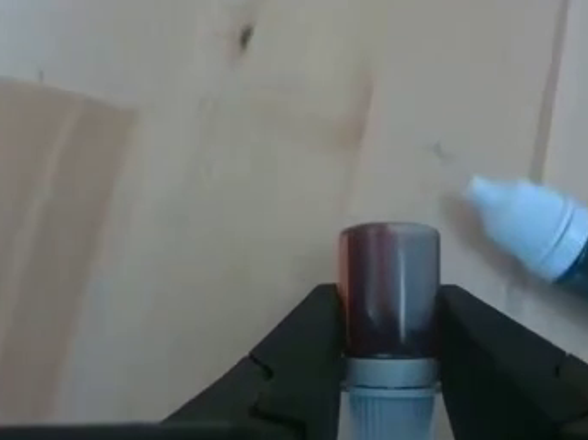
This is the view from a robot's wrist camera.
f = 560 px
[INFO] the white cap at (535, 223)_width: 1.6 centimeters.
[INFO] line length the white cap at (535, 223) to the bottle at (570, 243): 0.8 centimeters.
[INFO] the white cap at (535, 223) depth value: 11.4 centimeters.
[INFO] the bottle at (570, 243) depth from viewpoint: 11.3 centimeters.
